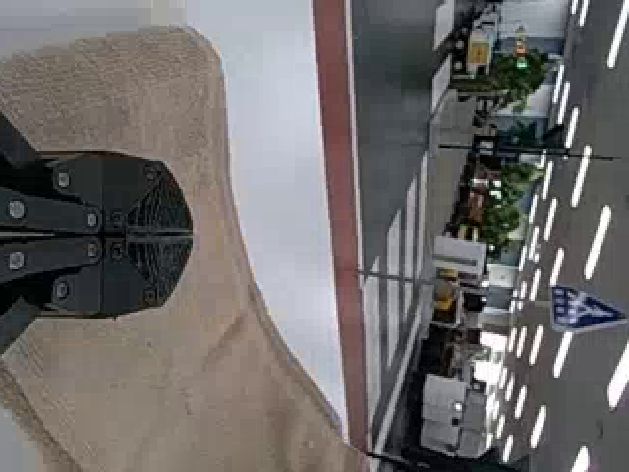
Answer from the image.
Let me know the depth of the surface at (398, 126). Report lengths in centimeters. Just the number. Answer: 452.9
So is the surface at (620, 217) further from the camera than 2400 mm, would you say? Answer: Yes.
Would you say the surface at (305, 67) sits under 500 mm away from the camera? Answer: Yes.
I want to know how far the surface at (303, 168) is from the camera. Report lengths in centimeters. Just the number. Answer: 45.7
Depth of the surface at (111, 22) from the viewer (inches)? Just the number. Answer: 8.9
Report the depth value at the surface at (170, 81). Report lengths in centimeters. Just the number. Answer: 25.6
